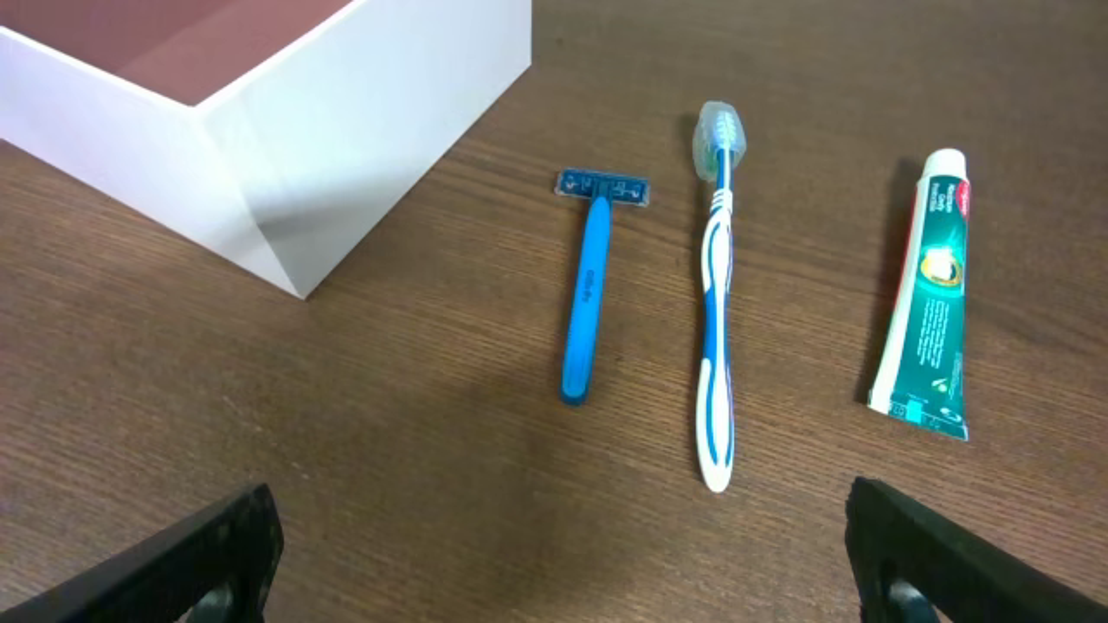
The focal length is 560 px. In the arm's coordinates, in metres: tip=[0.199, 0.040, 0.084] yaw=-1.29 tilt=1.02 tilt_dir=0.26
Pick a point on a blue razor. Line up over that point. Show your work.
Blue razor: at (589, 295)
Spot straight below the gripper: (535, 594)
Gap right in the image ≈ 0.018 m
Gap up in the image ≈ 0.104 m
Image right, in the arm's axes = (cos(yaw), sin(yaw)) = (cos(-1.29), sin(-1.29)) = (0.277, -0.961)
Image up, in the arm's axes = (-sin(yaw), cos(yaw)) = (0.961, 0.277)
Move = gap right · image right + gap up · image up = 0.018 · (0.277, -0.961) + 0.104 · (0.961, 0.277) = (0.105, 0.012) m
New position = tip + move = (0.199, 0.040) + (0.105, 0.012) = (0.304, 0.052) m
Length of the move = √(0.105² + 0.012²) = 0.106 m
Already lined up (within 0.02 m)? 0.106 ≥ 0.02, so no
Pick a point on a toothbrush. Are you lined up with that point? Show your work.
Toothbrush: at (719, 295)
Spot straight below the gripper: (535, 594)
Gap right in the image ≈ 0.071 m
Gap up in the image ≈ 0.109 m
Image right, in the arm's axes = (cos(yaw), sin(yaw)) = (cos(-1.29), sin(-1.29)) = (0.277, -0.961)
Image up, in the arm's axes = (-sin(yaw), cos(yaw)) = (0.961, 0.277)
Move = gap right · image right + gap up · image up = 0.071 · (0.277, -0.961) + 0.109 · (0.961, 0.277) = (0.124, -0.038) m
New position = tip + move = (0.199, 0.040) + (0.124, -0.038) = (0.323, 0.002) m
Length of the move = √(0.124² + (-0.038)²) = 0.130 m
Lined up (within 0.02 m)? 0.130 ≥ 0.02, so no
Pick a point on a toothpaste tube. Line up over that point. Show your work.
Toothpaste tube: at (927, 286)
Spot straight below the gripper: (535, 594)
Gap right in the image ≈ 0.155 m
Gap up in the image ≈ 0.110 m
Image right, in the arm's axes = (cos(yaw), sin(yaw)) = (cos(-1.29), sin(-1.29)) = (0.277, -0.961)
Image up, in the arm's axes = (-sin(yaw), cos(yaw)) = (0.961, 0.277)
Move = gap right · image right + gap up · image up = 0.155 · (0.277, -0.961) + 0.110 · (0.961, 0.277) = (0.149, -0.118) m
New position = tip + move = (0.199, 0.040) + (0.149, -0.118) = (0.348, -0.078) m
Length of the move = √(0.149² + (-0.118)²) = 0.190 m
Already lined up (within 0.02 m)? 0.190 ≥ 0.02, so no
